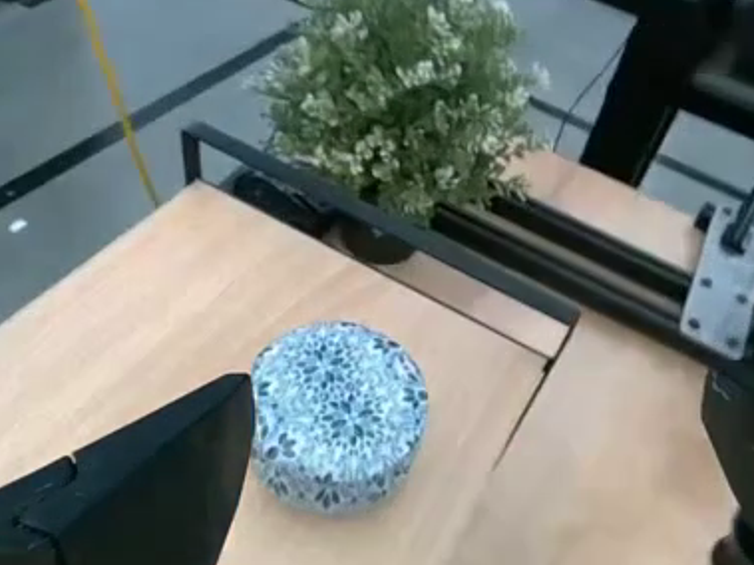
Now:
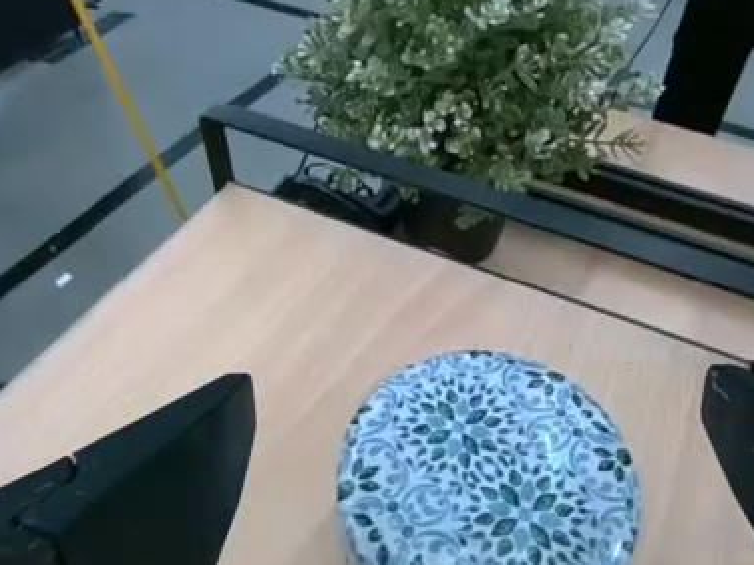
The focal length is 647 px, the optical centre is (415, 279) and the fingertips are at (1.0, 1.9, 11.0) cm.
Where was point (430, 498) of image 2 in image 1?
[298, 403]
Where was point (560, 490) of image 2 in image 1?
[376, 408]
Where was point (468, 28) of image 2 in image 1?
[398, 83]
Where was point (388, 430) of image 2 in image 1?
[280, 362]
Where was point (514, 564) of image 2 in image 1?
[339, 443]
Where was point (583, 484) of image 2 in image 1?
[392, 406]
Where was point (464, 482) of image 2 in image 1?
[320, 397]
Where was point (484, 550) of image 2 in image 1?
[324, 434]
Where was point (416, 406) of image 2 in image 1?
[300, 351]
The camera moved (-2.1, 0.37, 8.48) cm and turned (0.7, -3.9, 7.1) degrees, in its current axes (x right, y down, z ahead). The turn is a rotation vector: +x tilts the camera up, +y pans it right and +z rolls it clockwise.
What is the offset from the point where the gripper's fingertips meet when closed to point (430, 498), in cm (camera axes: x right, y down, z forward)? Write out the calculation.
In image 1: (298, 403)
Lens distortion: small
Without the rotation = (298, 403) rotated by (-0.7, 3.9, -7.1) degrees = (359, 421)
Parallax in y = 421 - 498 = -77 px
Pixels from centre = 421 - 279 = 142 px
Depth = (focal length * move down - pixels from centre * move ahead) / parallax = (647 * 0.37 - 142 * 8.48) / (-77) = (239.39 - 1204.16) / (-77) = -964.77 / (-77) = 12.5 cm
Right of the camera = (x - centre x) * depth / focal length = (430 - 415) * 12.5 / 647 = 0.3 cm
Down from the camera = (y - centre y) * depth / focal length = (498 - 279) * 12.5 / 647 = 4.2 cm
From the fingertips = (right, down, depth) - fingertips = (0.3, 4.2, 12.5) - (1.0, 1.9, 11.0) = (-0.7, 2.3, 1.5) cm
If I closed now, would that point be between the fingertips? no
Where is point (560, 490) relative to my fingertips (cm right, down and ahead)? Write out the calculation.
In image 1: (376, 408)
Lens distortion: small
Without the rotation = (376, 408) rotated by (-0.7, 3.9, -7.1) degrees = (437, 417)
Parallax in x = 437 - 560 = -123 px
Pixels from centre = 437 - 415 = 22 px
Depth = (focal length * move right - pixels from centre * move ahead) / parallax = (647 * (-2.1) - 22 * 8.48) / (-123) = (-1358.7 - 186.56) / (-123) = -1545.26 / (-123) = 12.6 cm
Right of the camera = (x - centre x) * depth / focal length = (560 - 415) * 12.6 / 647 = 2.8 cm
Down from the camera = (y - centre y) * depth / focal length = (490 - 279) * 12.6 / 647 = 4.1 cm
From the fingertips = (right, down, depth) - fingertips = (2.8, 4.1, 12.6) - (1.0, 1.9, 11.0) = (1.8, 2.2, 1.6) cm
If I closed now, would that point be between the fingertips? no
